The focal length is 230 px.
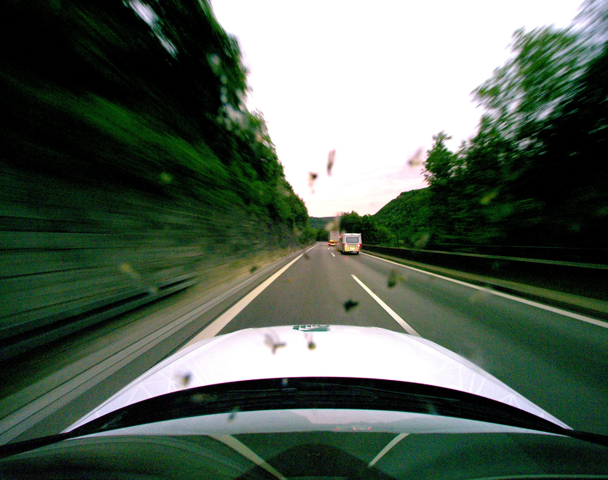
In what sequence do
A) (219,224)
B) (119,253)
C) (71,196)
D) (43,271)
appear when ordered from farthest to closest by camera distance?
(219,224) > (119,253) > (71,196) > (43,271)

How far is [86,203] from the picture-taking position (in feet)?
12.8

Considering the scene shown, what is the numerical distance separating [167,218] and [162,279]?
6.06 ft

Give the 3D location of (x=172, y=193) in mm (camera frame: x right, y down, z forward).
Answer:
(-4086, -1347, 6841)

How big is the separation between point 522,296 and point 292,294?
6.09m

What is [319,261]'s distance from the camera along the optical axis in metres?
16.4

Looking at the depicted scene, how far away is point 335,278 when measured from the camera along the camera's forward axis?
9112 millimetres

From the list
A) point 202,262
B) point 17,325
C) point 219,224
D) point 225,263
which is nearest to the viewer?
point 17,325

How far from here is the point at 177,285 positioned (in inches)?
209

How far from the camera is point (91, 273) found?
11.6 feet

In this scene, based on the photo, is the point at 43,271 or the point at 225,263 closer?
the point at 43,271

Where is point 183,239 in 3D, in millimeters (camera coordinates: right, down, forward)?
(-3507, 25, 6410)

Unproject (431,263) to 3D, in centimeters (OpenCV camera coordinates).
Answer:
(661, 130, 1215)

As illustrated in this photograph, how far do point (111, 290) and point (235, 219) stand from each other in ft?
26.7

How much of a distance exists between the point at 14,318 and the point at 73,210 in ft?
5.91

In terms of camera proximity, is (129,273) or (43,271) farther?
(129,273)

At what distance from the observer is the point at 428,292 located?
6491 millimetres

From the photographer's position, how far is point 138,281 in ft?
14.2

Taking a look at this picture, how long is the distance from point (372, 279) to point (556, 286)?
4.89 meters

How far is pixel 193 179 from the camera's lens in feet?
28.3

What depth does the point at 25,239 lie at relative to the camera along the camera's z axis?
2.90 metres

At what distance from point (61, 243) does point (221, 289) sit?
4.32 meters

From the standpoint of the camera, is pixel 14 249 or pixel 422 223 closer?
pixel 14 249
